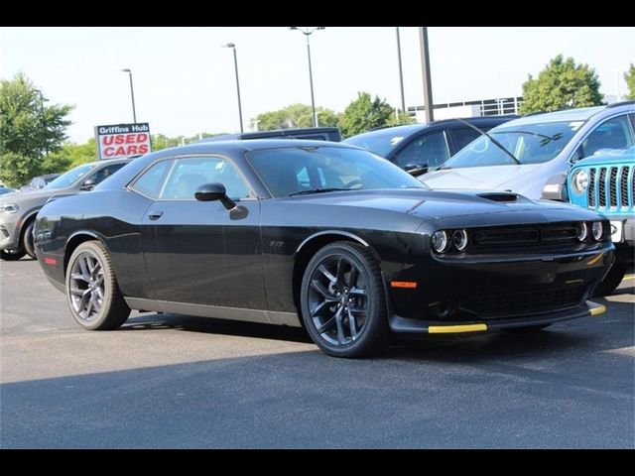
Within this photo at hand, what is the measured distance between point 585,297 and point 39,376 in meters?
3.47

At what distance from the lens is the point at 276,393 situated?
5.14 m

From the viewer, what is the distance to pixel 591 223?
6.17 m

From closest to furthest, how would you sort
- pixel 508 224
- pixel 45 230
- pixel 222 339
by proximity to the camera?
pixel 508 224 < pixel 222 339 < pixel 45 230

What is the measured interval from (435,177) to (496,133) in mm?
1027

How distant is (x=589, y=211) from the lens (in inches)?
247

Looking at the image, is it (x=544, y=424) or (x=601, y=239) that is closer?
(x=544, y=424)

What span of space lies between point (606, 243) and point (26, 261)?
456 inches

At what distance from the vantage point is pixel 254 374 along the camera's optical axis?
5641 mm

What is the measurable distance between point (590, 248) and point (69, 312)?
5.04 m

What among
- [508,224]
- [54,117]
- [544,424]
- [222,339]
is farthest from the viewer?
[54,117]

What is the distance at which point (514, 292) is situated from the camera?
5.69 m

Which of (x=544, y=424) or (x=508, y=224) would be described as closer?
(x=544, y=424)

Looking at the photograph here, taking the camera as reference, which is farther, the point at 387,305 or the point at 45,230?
the point at 45,230

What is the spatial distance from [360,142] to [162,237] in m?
6.26

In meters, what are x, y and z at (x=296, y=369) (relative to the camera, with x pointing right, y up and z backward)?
(-0.13, -0.78, -5.72)

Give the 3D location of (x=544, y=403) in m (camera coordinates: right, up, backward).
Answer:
(1.09, -0.80, -4.67)

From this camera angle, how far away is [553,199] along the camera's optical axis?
8391 mm

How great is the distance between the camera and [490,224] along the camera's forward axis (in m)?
5.64

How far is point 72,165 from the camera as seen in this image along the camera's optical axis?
6262cm

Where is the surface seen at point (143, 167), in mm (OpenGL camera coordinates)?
(-1364, 556, -7594)

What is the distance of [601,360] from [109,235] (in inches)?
150

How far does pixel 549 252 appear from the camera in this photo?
5801mm
